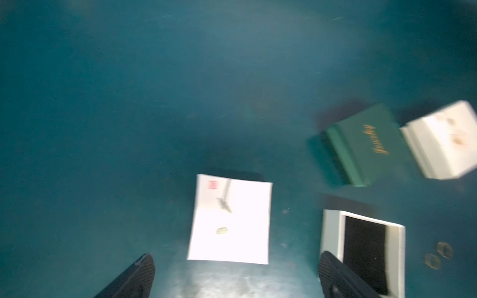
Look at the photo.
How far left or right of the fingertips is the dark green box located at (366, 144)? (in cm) 16.9 cm right
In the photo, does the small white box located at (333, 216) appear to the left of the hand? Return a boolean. False
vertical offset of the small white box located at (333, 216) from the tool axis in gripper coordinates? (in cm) 7.3 cm down
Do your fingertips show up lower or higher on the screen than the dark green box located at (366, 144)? Lower
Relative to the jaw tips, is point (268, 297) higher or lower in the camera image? Lower
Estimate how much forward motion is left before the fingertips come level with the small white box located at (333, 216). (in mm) 98 mm
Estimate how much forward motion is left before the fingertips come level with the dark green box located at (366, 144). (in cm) 13.8 cm
